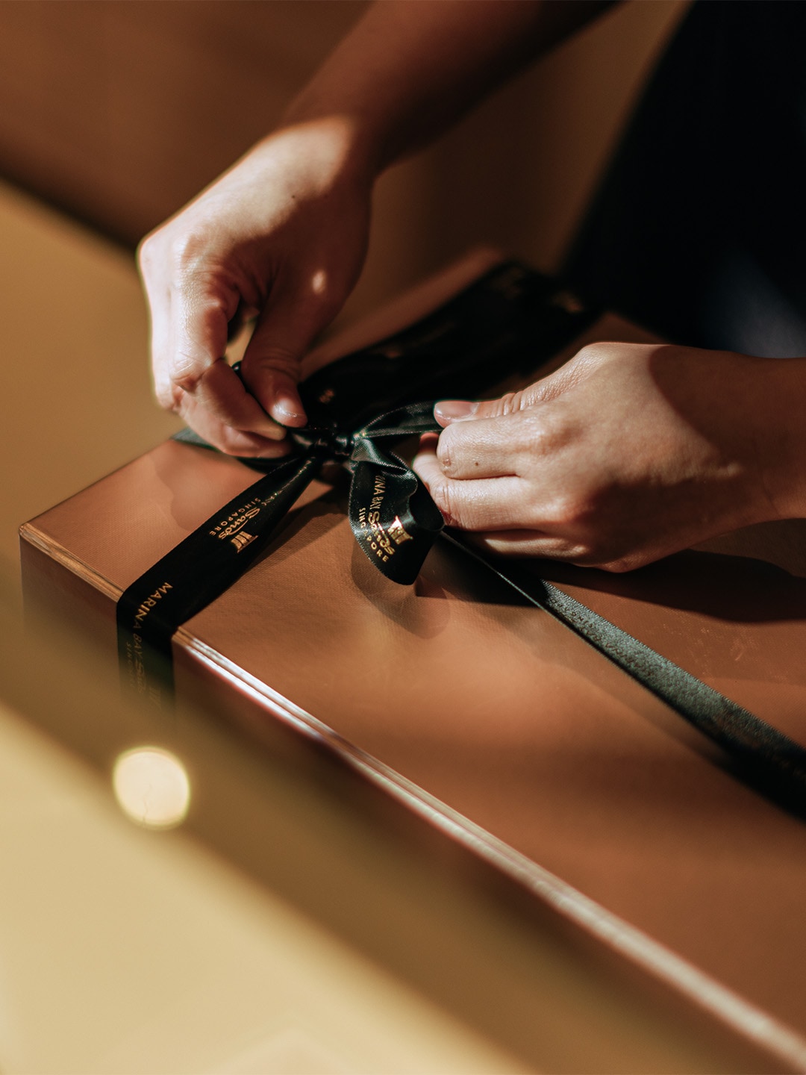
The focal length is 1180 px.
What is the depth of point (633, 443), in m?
0.430
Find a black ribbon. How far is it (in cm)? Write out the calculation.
Position in the image: (356, 439)
Endpoints: (121, 658), (556, 281)
Size in the image = √((556 − 121)² + (658 − 281)²) = 576 px
True size ≈ 24.0 cm
Distance = focal length × true size / size in the image = 1180 × 24.0 / 576 = 49.2 cm
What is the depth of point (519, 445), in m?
0.441
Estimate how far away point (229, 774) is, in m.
0.452
